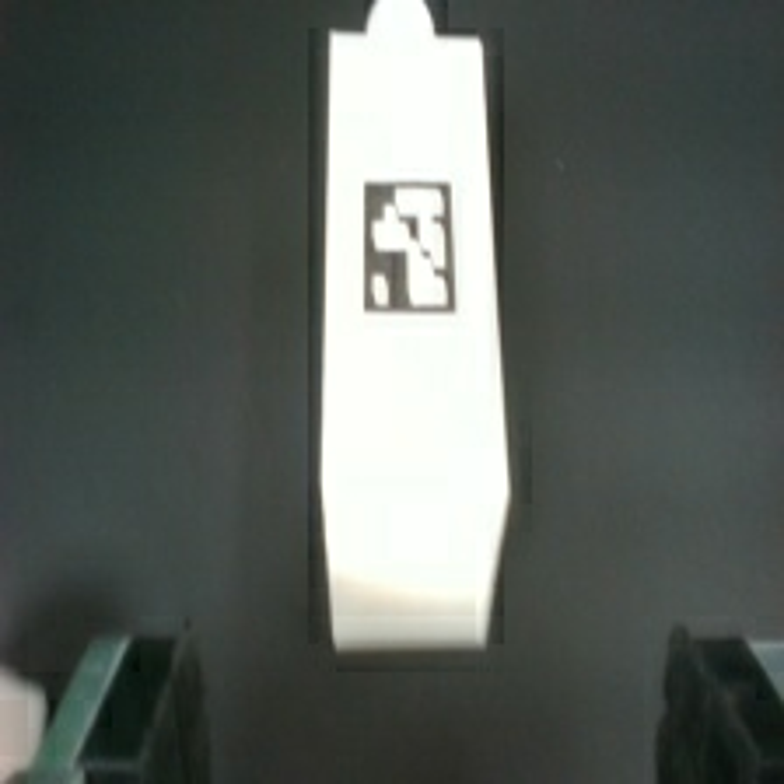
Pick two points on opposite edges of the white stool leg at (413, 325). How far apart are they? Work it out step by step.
True size ≈ 3.5 cm
Endpoints: (323, 325), (498, 325)
Size in the image = 498 - 323 = 175 px
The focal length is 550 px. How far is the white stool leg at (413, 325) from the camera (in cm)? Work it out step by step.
Depth = focal length * true size / size in the image = 550 * 3.5 / 175 = 11.0 cm
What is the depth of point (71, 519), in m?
0.132
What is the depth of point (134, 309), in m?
0.147
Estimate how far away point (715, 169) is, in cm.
16.5
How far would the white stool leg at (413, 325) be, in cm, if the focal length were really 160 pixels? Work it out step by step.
Depth = focal length * true size / size in the image = 160 * 3.5 / 175 = 3.2 cm
